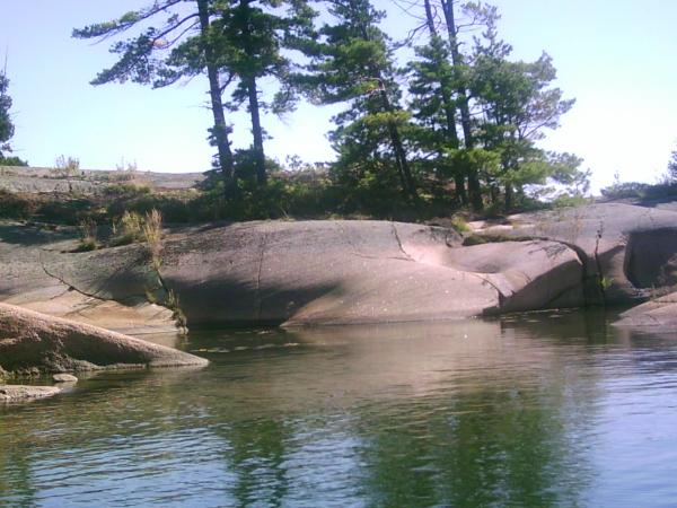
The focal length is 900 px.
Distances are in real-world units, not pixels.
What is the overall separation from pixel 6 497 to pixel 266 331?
12.9 metres

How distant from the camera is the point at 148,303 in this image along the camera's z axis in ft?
67.2

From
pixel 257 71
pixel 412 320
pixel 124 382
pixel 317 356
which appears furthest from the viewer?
pixel 257 71

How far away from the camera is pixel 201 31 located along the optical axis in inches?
1070

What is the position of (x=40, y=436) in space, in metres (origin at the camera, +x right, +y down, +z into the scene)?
(-2.64, 1.61, 7.95)

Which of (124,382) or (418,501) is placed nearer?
(418,501)

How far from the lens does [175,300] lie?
67.0ft

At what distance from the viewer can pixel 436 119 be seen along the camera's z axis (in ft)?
91.2

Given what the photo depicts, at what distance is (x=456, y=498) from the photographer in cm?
549

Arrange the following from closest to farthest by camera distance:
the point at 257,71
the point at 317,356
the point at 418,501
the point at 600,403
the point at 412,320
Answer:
the point at 418,501 → the point at 600,403 → the point at 317,356 → the point at 412,320 → the point at 257,71

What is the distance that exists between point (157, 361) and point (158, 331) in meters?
7.06

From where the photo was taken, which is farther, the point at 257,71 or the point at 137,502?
the point at 257,71

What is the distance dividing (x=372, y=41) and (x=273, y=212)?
584cm

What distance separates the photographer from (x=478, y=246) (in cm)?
2197

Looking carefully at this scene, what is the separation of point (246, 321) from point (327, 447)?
1316cm

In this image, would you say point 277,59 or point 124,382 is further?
point 277,59

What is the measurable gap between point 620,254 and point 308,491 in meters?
17.0

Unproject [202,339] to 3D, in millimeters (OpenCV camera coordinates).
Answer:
(-2654, 1663, 17531)

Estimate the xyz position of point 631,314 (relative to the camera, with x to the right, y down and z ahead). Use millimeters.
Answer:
(5369, 1107, 16469)

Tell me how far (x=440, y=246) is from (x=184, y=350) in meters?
8.63

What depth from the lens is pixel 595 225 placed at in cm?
2203

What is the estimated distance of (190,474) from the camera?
6371 millimetres

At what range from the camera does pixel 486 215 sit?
26.4 metres
